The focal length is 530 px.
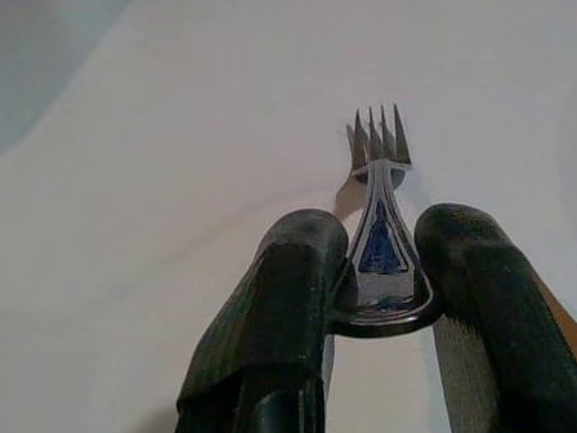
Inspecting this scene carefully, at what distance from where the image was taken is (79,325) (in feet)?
0.56

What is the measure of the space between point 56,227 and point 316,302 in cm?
16.7

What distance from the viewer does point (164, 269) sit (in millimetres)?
185

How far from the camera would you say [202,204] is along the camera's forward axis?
21.1 cm

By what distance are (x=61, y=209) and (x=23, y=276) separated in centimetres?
3.6

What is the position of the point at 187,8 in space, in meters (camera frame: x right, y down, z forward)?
(-0.075, -0.156, 0.388)

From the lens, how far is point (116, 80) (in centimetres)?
30.5

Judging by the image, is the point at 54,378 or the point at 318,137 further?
the point at 318,137

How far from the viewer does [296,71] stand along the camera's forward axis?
0.29m

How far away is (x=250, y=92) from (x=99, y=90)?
8.8 centimetres

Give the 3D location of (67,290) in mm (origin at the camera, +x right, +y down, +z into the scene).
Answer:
(-73, 24, 183)

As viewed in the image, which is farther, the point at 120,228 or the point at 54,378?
the point at 120,228

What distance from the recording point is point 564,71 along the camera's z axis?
0.836ft

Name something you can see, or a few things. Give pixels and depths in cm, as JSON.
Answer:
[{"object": "silver metal fork", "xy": [378, 187], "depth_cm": 12.0}]

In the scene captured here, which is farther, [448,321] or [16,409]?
[16,409]

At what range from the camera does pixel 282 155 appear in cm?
23.0

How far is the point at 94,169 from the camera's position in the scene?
23.8 cm

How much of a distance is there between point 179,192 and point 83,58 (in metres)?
0.17
